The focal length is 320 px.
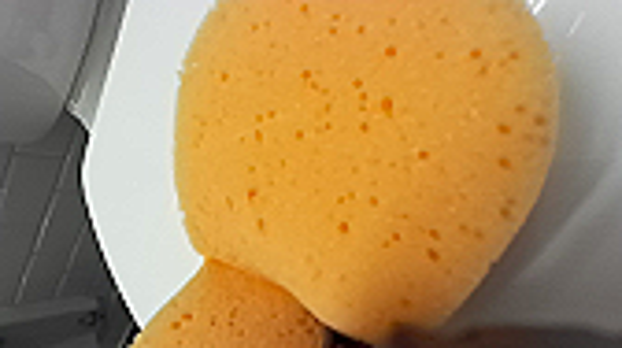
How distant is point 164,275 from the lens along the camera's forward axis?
22.9cm

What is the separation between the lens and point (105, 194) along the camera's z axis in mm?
273

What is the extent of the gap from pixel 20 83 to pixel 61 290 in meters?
0.651

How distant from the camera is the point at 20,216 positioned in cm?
61.7

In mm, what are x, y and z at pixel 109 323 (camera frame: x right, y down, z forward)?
(-589, 449, 981)

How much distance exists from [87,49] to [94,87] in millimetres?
43

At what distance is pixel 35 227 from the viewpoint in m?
0.650

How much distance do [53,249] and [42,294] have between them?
0.451 feet

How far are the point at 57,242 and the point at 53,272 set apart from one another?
9.0cm

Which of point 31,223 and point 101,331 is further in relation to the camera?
point 101,331

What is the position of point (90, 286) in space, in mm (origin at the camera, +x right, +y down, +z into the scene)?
(-556, 290, 846)

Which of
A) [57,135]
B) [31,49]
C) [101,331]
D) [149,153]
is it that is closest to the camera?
[149,153]

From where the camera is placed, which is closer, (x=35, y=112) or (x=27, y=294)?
(x=35, y=112)

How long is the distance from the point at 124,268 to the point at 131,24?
19.7 centimetres

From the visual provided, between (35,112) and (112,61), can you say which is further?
(35,112)

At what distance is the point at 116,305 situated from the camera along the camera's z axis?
958 mm

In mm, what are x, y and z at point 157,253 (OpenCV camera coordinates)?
(-105, 56, 234)

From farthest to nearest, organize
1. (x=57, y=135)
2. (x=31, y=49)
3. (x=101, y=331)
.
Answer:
(x=101, y=331)
(x=57, y=135)
(x=31, y=49)

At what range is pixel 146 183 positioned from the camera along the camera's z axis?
0.245 meters

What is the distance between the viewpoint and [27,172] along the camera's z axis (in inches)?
22.88

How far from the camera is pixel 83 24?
1.137 feet

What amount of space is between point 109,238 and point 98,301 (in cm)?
78.9

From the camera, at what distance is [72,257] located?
75.4 cm
